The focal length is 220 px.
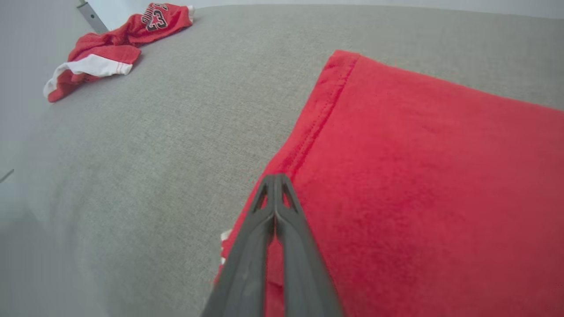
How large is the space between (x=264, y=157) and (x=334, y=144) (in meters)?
0.06

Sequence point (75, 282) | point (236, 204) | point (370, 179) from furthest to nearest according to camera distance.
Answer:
point (75, 282) → point (236, 204) → point (370, 179)

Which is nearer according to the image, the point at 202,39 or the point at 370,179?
the point at 370,179

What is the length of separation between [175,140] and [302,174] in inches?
5.55

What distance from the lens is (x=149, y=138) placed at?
8.44 inches

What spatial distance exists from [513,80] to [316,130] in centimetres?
15.5

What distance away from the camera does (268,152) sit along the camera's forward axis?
0.537 ft

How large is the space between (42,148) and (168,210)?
0.29 meters

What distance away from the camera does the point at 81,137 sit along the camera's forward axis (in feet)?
0.86

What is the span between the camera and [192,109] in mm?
216

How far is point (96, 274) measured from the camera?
0.17 metres

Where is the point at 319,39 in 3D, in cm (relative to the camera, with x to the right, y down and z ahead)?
(4.0, -14.6, 23.1)

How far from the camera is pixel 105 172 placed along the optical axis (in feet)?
0.71

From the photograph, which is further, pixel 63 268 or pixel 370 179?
pixel 63 268

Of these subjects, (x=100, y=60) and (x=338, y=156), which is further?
(x=100, y=60)

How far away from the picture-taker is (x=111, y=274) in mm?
165

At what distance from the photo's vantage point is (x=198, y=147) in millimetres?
187

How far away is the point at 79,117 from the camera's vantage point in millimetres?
289

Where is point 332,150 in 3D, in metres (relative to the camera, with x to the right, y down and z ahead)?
(0.028, -0.014, 0.120)

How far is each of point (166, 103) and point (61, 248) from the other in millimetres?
179

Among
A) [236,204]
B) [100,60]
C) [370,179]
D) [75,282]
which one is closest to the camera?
[370,179]

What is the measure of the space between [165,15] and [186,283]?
1.440 ft

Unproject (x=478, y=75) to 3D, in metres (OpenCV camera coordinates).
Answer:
(0.149, -0.075, 0.156)
